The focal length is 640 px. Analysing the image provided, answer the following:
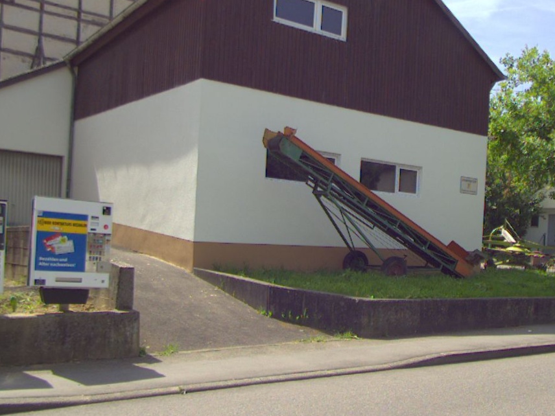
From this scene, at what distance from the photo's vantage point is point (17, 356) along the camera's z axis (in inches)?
293

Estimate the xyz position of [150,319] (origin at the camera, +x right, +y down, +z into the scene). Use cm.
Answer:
(-190, 160, 957)

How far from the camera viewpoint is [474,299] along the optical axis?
1158cm

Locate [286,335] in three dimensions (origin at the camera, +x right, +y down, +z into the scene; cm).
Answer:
(14, 187, 957)

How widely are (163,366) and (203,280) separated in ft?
15.4

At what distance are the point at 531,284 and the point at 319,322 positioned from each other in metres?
5.27

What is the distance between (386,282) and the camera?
1159 centimetres

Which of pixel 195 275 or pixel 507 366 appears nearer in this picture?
pixel 507 366

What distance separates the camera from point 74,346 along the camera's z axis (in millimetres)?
7770

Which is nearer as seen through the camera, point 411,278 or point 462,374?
point 462,374

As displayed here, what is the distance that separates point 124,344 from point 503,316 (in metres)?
7.45

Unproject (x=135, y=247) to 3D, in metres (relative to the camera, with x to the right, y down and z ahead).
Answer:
(-3.27, 0.89, 14.89)

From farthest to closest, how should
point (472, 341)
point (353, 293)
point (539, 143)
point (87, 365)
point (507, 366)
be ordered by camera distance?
point (539, 143)
point (353, 293)
point (472, 341)
point (507, 366)
point (87, 365)

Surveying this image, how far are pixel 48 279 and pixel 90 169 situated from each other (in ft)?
33.0

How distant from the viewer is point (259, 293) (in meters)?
11.0

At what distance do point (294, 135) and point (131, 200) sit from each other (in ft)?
15.4

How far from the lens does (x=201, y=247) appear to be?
13000 mm

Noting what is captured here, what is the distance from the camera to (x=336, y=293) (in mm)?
10467

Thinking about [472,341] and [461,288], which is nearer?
[472,341]

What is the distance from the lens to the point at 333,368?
26.3ft

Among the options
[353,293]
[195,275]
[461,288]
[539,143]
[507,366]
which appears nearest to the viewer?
[507,366]

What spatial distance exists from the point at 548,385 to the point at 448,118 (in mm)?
10279

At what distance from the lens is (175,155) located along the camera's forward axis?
1361 centimetres
